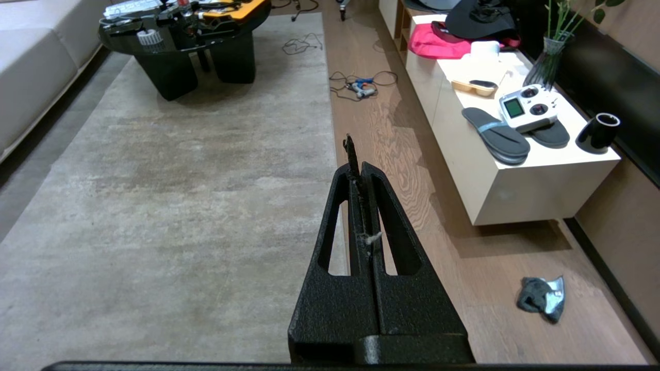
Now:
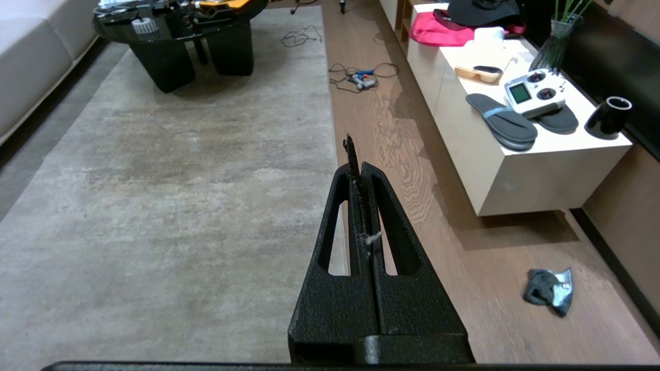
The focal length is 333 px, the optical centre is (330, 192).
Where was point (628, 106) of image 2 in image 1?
[616, 122]
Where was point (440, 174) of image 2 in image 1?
[437, 183]
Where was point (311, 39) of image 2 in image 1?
[312, 47]
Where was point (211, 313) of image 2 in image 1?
[216, 319]
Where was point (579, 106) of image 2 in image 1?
[570, 121]
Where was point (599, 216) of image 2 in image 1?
[590, 226]
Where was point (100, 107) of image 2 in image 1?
[105, 115]
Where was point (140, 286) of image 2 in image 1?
[147, 293]
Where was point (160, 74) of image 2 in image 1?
[163, 82]
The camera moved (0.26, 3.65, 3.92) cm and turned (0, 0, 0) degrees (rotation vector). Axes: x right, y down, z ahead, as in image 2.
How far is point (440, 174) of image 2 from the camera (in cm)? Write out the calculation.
Same point in image 1: (437, 183)
Lens distortion: small
Corrected for the turn = (437, 183) rotated by (0, 0, 0) degrees = (437, 183)
Parallax in y = 183 − 174 = 9 px, too small to triangulate
Depth ≈ 143.0 cm
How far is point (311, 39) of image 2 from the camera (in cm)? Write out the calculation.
Same point in image 1: (312, 47)
Lens distortion: small
Corrected for the turn = (312, 47) rotated by (0, 0, 0) degrees = (312, 47)
Parallax in y = 47 − 39 = 8 px, too small to triangulate
Depth ≈ 231.2 cm
